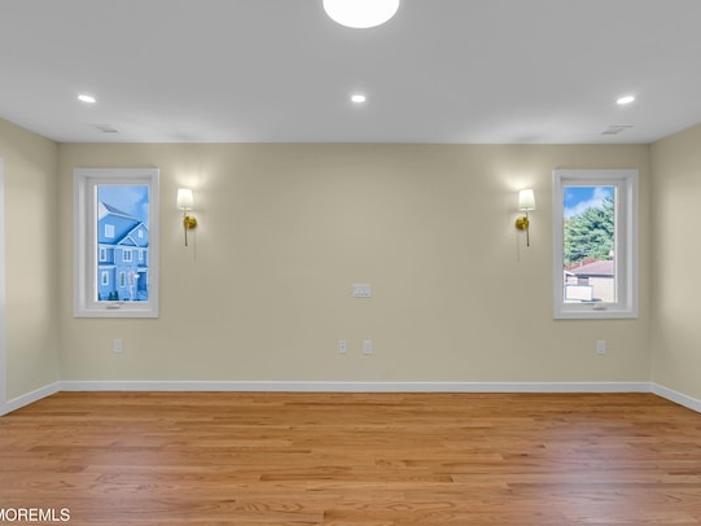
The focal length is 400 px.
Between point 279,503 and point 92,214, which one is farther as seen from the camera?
point 92,214

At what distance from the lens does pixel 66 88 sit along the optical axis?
2.80 metres

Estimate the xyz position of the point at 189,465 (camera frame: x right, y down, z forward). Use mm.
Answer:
(-1003, 1267, 2496)

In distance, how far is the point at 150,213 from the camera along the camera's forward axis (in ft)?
13.3

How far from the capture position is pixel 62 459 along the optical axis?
258cm

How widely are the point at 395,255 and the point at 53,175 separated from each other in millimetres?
3507

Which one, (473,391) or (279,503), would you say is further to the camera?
(473,391)

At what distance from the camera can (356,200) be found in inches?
158

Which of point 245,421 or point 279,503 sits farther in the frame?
point 245,421

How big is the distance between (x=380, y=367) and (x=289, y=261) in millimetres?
1406

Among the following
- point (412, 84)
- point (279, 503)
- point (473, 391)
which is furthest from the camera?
point (473, 391)

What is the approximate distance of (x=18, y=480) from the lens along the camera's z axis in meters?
2.34

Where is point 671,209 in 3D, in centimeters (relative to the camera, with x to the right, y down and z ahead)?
(304, -51, 373)

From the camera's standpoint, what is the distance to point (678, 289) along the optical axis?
3659mm

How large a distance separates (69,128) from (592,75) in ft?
13.9

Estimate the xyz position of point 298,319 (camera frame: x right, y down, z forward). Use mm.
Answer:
(-521, 570, 4021)

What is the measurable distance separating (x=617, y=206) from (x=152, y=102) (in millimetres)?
4440

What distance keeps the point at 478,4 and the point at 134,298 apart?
13.1 ft

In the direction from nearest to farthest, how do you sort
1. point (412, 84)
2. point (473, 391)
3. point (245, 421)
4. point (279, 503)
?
1. point (279, 503)
2. point (412, 84)
3. point (245, 421)
4. point (473, 391)

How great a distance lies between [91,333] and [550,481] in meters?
4.18

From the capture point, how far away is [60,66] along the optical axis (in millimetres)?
2490

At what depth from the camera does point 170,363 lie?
13.2 ft

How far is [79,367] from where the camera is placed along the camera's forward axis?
4.03 metres
